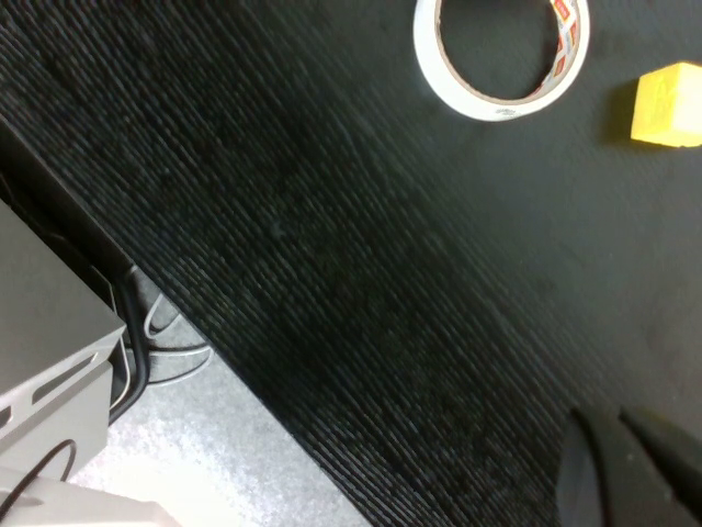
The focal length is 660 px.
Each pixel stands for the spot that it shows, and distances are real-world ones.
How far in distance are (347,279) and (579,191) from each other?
0.154m

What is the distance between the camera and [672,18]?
40.9 cm

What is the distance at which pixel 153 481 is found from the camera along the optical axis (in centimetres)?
125.7

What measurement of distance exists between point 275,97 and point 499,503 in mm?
273

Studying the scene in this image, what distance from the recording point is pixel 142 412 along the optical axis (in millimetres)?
1233

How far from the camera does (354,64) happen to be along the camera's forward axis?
35.8 centimetres

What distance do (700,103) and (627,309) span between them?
12.7cm

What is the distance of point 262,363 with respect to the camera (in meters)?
0.360

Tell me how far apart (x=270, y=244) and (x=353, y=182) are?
0.186 feet

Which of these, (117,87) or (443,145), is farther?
(443,145)

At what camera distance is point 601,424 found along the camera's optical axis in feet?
0.341

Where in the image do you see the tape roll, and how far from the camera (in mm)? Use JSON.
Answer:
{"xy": [504, 56], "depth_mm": 386}

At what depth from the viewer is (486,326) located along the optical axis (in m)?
0.390

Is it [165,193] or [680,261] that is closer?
[165,193]

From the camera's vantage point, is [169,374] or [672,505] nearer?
[672,505]

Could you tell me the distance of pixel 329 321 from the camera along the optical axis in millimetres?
366

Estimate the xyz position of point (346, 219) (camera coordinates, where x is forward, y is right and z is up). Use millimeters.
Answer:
(362, 2, 29)

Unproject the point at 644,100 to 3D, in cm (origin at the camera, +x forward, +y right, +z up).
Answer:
(39.8, 18.0, 10.2)
